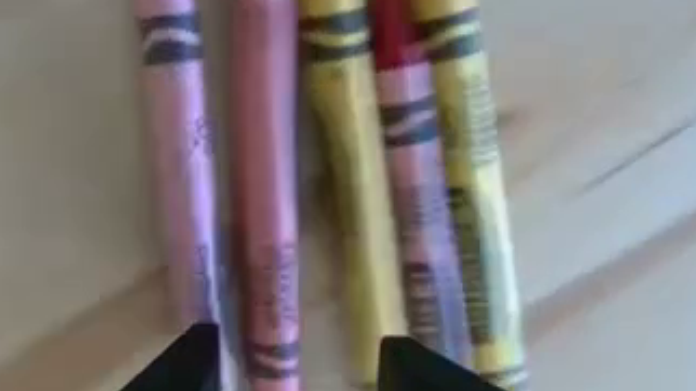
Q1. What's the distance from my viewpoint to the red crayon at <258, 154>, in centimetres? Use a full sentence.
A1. In this image, the depth of the red crayon at <258, 154> is roughly 10.5 cm.

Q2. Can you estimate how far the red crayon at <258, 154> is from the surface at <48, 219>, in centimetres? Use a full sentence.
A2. The vector from the surface at <48, 219> to the red crayon at <258, 154> has a length of 3.4 cm.

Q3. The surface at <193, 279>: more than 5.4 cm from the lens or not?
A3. yes

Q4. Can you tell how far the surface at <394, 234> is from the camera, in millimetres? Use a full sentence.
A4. The estimated depth of the surface at <394, 234> from the camera is 114 mm.

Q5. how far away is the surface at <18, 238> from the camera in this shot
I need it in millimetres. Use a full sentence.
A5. Seen from the camera, the surface at <18, 238> lies at a depth of 103 mm.

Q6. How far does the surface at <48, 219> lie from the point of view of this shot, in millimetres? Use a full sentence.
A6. Seen from the camera, the surface at <48, 219> lies at a depth of 104 mm.

